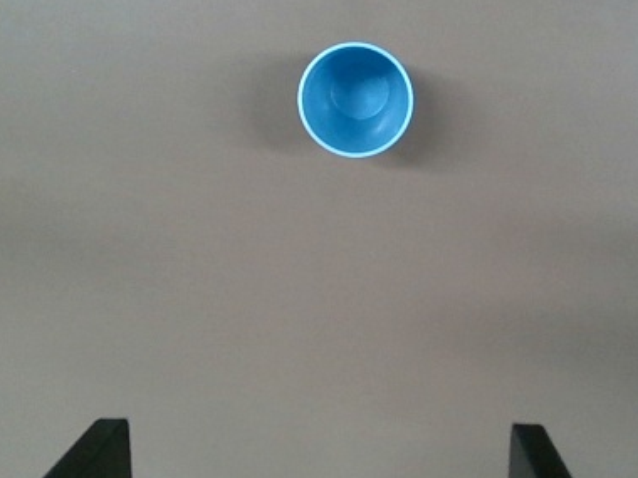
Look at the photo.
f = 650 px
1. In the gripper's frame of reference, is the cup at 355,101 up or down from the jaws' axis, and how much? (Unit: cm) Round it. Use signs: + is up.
10
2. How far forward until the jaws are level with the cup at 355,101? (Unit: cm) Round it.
40
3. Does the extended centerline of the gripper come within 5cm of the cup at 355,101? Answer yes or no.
no
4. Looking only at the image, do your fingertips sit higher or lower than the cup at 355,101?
lower
